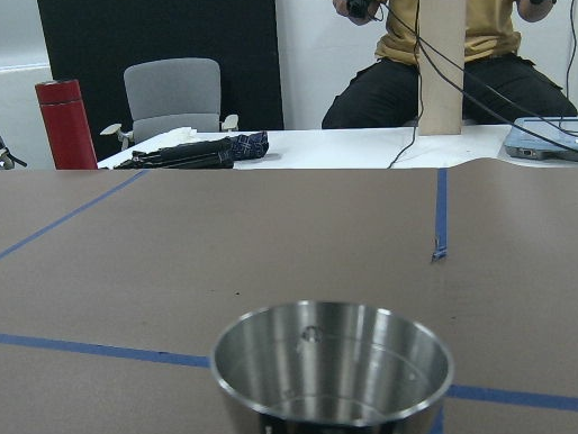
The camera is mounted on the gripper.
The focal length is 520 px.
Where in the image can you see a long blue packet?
I'd need a view that shows the long blue packet, and this one doesn't.

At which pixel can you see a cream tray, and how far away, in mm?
I'd need a view that shows the cream tray, and this one doesn't.

Find the jigger and give the pixel.
<332, 397>

